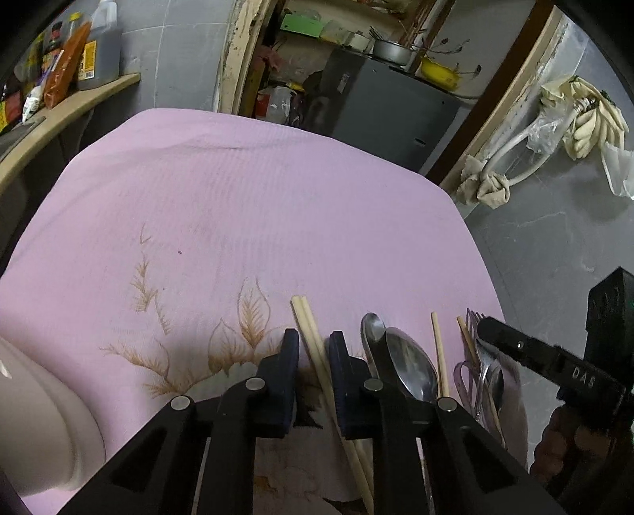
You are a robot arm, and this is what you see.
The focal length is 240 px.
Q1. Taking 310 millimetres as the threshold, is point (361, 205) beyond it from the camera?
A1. no

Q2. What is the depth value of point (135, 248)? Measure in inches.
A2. Depth: 4.4 inches.

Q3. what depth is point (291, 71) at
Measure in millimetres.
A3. 1173 millimetres, roughly.

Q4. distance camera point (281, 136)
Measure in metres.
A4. I'd say 0.227 metres.

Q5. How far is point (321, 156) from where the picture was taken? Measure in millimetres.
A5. Approximately 229 millimetres.

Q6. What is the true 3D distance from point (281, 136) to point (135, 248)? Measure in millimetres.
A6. The distance is about 188 millimetres.

